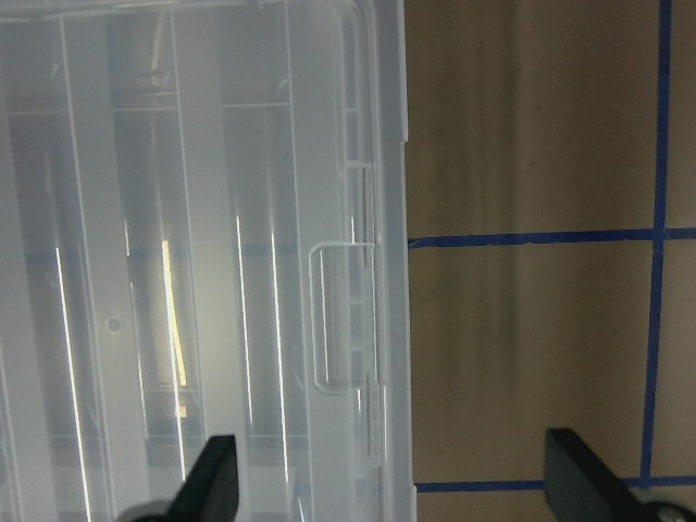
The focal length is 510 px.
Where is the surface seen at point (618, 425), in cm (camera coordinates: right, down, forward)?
(25.3, 15.6, 47.7)

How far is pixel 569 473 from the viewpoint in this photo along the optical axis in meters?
0.128

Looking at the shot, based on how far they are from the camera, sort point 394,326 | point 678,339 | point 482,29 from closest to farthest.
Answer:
point 394,326 → point 482,29 → point 678,339

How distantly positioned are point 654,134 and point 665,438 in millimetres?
284

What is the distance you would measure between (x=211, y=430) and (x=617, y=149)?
421mm

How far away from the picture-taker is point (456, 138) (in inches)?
17.42

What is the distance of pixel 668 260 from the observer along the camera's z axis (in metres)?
0.453

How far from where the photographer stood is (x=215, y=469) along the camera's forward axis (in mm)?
125

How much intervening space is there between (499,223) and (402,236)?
0.637 feet

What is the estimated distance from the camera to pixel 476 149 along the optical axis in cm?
44.4

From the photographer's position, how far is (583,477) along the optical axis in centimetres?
11.9

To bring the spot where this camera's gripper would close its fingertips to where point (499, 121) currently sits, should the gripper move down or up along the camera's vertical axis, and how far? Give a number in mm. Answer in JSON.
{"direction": "up", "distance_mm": 179}

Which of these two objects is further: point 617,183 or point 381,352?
point 617,183

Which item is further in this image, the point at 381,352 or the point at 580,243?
the point at 580,243

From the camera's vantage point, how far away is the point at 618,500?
0.359 ft

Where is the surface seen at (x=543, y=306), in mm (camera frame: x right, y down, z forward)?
(176, 41, 462)

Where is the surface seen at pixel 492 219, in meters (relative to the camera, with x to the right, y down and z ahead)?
(0.127, -0.037, 0.452)

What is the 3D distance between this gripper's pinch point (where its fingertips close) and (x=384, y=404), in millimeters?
149

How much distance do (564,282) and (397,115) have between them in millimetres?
265

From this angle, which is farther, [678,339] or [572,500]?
[678,339]

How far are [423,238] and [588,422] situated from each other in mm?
236

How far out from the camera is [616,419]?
0.476 metres

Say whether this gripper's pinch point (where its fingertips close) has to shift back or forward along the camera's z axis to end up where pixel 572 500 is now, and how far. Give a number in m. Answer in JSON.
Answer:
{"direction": "back", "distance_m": 0.033}

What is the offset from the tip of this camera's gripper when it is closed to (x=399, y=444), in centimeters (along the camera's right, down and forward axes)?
(1.8, 5.3, 14.5)

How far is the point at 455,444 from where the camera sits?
0.484 meters

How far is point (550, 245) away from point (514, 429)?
177mm

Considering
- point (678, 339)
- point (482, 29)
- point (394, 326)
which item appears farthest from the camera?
point (678, 339)
